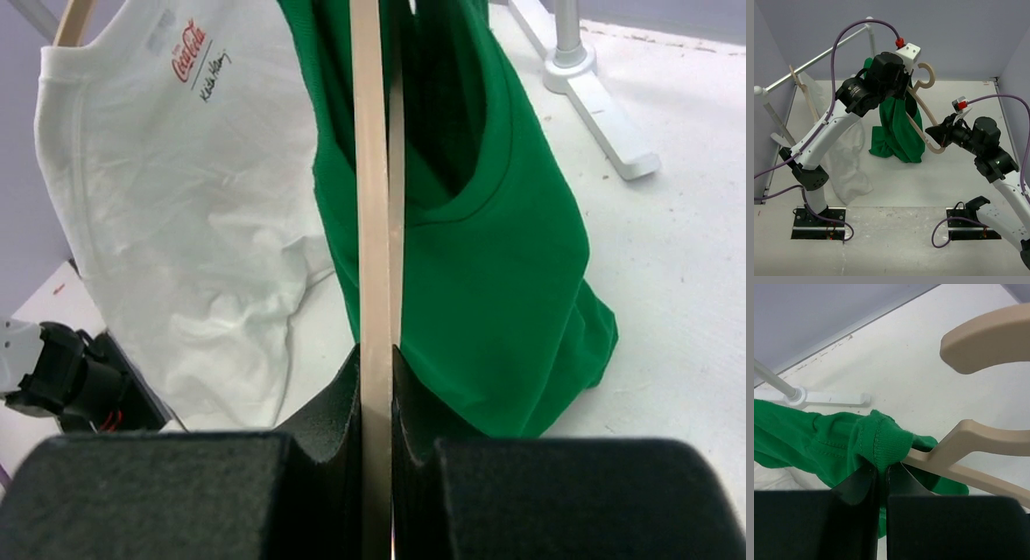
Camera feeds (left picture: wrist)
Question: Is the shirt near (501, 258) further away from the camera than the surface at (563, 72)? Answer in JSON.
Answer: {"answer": false}

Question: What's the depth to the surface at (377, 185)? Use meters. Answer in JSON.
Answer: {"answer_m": 0.100}

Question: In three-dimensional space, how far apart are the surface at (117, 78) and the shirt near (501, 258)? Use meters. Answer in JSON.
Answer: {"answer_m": 0.366}

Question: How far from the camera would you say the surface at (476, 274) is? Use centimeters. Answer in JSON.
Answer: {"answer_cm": 21.7}

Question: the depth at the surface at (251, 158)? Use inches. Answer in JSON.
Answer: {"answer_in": 20.3}

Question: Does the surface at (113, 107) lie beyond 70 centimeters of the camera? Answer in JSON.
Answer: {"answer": false}

